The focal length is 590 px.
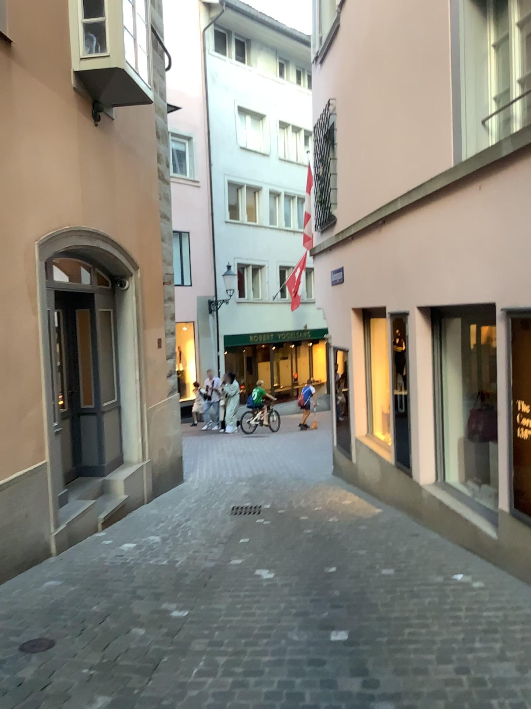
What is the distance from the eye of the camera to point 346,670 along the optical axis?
9.30 ft

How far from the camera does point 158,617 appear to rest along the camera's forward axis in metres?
3.56

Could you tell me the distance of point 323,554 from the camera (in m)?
4.74

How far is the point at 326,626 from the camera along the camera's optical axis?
11.0 ft

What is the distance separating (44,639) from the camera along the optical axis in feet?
10.7

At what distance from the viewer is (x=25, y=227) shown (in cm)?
473

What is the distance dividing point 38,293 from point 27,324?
0.29 m

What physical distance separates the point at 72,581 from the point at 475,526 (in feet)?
10.3

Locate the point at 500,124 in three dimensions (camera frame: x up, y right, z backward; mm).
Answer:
(1607, 1711, -4273)

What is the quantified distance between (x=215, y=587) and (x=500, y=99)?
403cm

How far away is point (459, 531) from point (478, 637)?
1847mm

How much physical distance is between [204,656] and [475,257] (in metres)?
3.23

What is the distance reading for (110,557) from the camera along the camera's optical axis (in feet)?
15.9

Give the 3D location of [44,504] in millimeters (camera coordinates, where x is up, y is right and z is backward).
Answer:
(-1257, -1761, -4719)

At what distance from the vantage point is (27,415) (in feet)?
15.2

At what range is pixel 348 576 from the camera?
4.19 m

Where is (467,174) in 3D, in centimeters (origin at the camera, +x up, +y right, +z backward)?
(127, 150, -434)
